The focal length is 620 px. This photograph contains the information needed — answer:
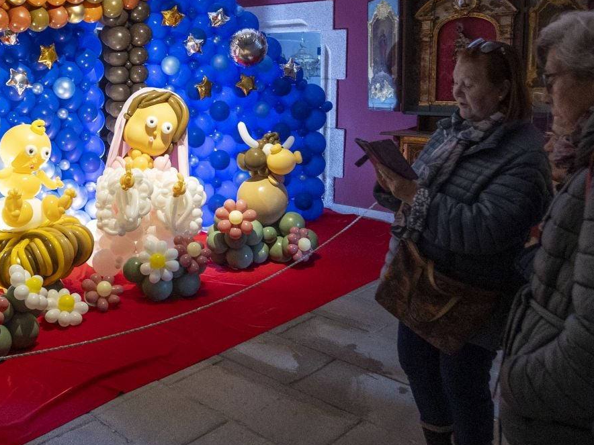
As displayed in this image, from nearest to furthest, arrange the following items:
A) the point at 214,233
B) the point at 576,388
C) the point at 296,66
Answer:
the point at 576,388, the point at 214,233, the point at 296,66

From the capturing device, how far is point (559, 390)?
1.46 metres

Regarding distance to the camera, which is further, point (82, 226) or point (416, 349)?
point (82, 226)

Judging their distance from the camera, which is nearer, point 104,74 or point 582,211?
point 582,211

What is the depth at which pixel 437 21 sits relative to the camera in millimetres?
6093

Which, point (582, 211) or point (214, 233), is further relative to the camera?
point (214, 233)

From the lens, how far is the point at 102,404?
3122 mm

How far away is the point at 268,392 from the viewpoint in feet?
11.1

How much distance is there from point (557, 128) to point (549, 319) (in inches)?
21.8

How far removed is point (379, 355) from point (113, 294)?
177 centimetres

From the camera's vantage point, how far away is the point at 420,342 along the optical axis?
2362 mm

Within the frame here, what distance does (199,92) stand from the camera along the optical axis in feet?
18.2

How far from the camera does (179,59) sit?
543 cm

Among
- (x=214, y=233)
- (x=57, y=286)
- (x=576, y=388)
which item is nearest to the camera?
(x=576, y=388)

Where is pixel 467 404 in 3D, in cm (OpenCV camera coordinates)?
(54, 59, 226)

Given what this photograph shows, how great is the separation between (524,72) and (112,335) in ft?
7.16

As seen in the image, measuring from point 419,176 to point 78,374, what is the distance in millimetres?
2168

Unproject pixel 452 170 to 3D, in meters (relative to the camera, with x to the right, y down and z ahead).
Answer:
(0.49, -0.17, 2.10)

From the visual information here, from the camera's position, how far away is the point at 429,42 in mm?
6166

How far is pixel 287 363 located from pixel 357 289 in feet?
4.39

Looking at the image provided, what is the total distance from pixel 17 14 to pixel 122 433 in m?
2.79

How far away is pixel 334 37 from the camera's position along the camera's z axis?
22.9ft

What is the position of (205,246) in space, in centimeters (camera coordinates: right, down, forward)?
(-77, 19, 513)
